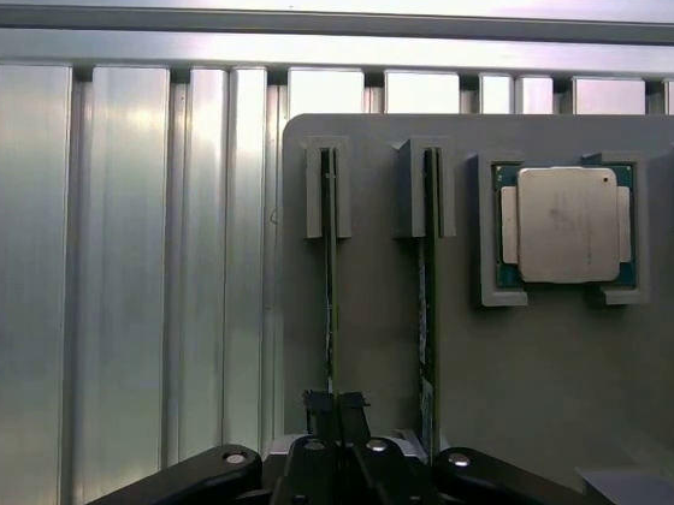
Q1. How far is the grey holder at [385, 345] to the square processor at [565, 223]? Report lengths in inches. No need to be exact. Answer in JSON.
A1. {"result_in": 3}

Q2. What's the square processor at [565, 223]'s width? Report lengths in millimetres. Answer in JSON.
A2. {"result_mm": 39}

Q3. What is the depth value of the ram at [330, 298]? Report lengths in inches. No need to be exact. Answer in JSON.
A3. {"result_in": 7}

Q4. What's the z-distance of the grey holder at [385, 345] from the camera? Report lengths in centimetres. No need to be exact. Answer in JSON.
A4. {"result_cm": 18}

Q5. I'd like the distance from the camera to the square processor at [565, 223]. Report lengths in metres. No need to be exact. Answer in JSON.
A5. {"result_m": 0.17}

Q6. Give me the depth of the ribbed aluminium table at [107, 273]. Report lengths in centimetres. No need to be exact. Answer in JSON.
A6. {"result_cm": 19}

